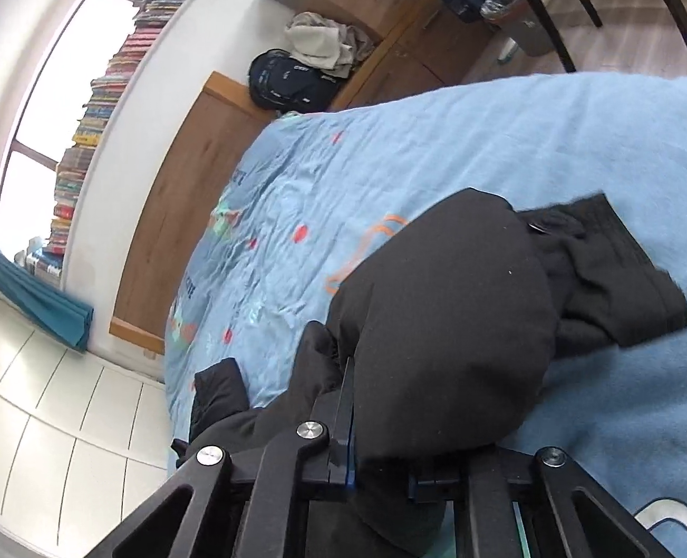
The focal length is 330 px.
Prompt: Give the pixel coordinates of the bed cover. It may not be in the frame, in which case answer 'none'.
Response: (637, 145)

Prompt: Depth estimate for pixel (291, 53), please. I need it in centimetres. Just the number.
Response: 125.5

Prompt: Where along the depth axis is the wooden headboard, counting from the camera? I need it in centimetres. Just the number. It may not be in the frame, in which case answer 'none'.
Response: 145.1

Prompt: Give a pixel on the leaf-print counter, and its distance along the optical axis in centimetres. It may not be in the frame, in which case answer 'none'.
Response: none

